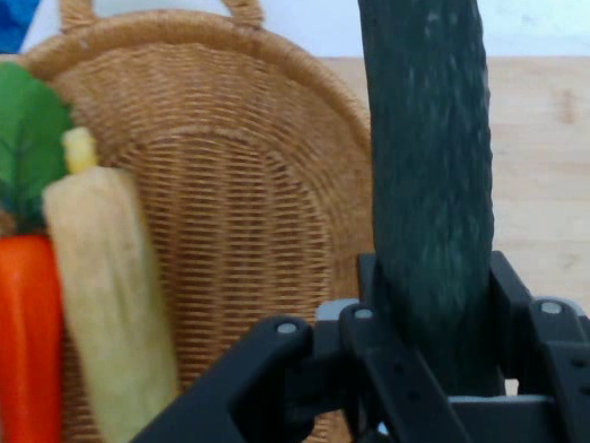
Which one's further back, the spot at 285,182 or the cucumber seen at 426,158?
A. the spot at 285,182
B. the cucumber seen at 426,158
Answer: A
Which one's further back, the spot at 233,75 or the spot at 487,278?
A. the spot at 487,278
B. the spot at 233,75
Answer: B
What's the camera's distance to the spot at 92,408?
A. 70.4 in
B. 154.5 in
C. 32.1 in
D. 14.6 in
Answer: D
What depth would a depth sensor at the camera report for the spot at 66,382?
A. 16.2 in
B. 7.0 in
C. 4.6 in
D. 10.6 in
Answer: A
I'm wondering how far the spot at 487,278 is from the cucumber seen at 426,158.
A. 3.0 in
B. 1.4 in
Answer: B
